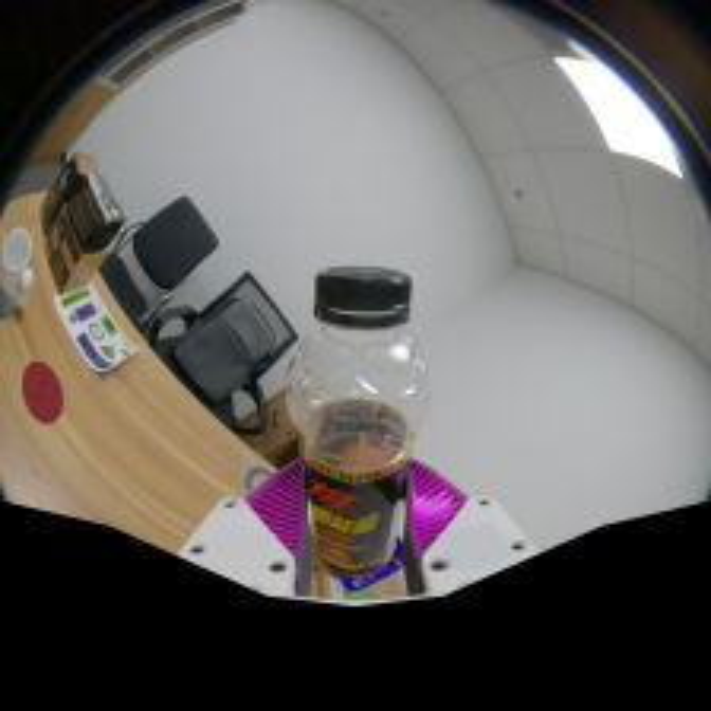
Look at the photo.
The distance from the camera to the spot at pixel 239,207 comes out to 132 cm.
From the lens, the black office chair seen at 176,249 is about 106 cm away.
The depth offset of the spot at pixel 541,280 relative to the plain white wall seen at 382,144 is 34 cm.
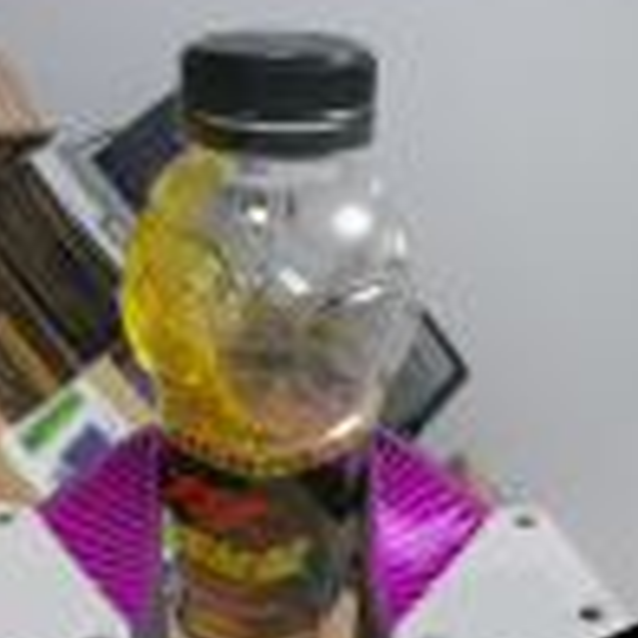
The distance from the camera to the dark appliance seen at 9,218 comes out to 33 cm.
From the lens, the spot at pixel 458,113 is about 148 cm away.
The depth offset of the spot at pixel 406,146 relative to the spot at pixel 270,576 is 141 cm.
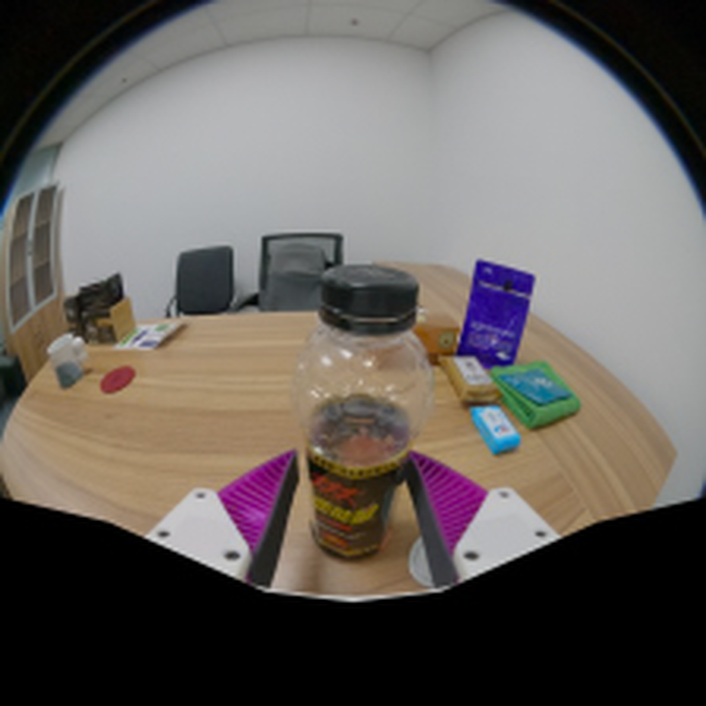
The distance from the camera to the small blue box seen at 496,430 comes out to 31 cm.
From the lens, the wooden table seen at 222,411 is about 35 cm away.
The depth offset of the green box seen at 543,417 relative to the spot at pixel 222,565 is 28 cm.
